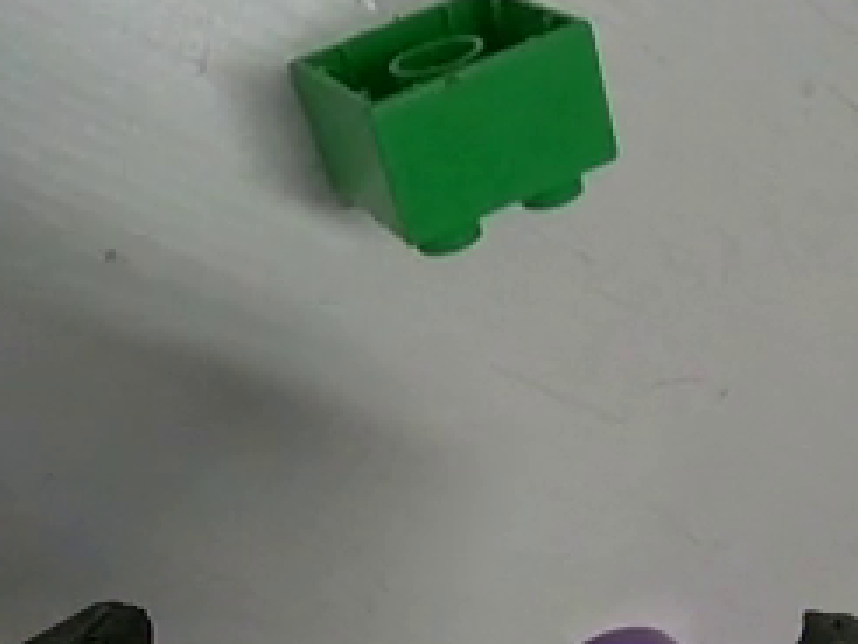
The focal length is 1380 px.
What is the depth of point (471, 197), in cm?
17.7
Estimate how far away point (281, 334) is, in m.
0.207
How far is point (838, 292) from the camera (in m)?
0.253
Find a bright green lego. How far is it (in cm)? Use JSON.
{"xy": [460, 113], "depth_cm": 17.2}
